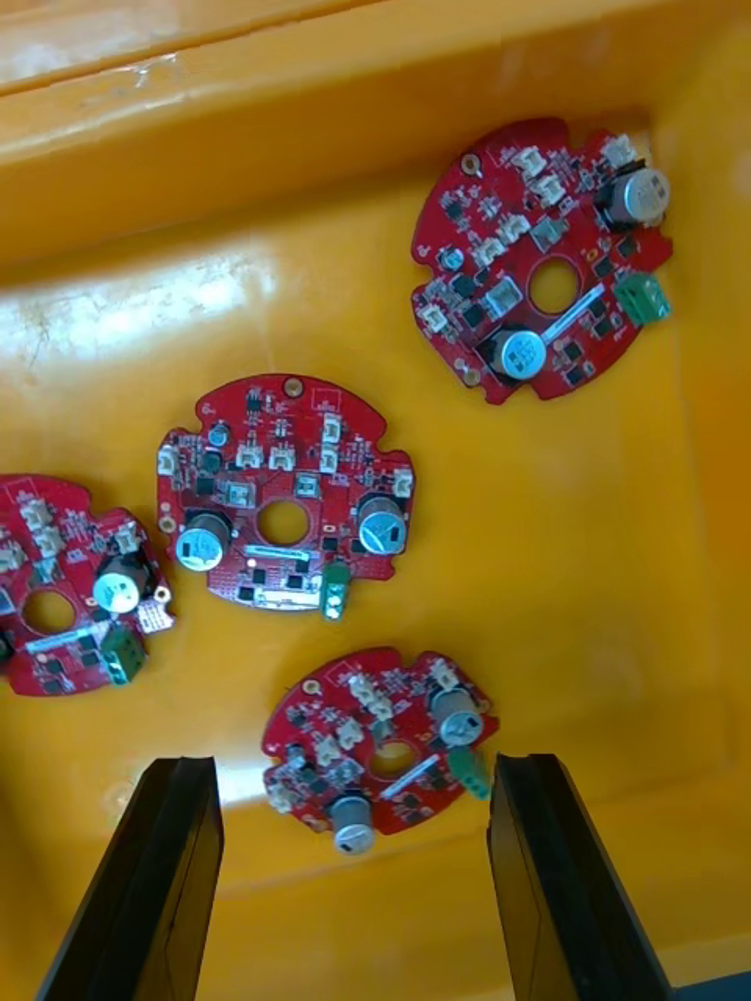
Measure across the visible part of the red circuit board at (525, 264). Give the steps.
True size ~ 7.4 cm
Endpoints: (415, 311), (612, 227)
Size in the image = sqrt((612 - 415)**2 + (311 - 227)**2) = 214 px
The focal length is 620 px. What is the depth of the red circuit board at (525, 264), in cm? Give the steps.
Distance = focal length * true size / size in the image = 620 * 7.4 / 214 = 21.4 cm
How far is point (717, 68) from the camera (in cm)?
17.5
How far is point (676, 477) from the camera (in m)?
0.237
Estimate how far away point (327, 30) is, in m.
0.145
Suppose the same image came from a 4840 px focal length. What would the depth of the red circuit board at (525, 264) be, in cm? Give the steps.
Distance = focal length * true size / size in the image = 4840 * 7.4 / 214 = 167.4 cm
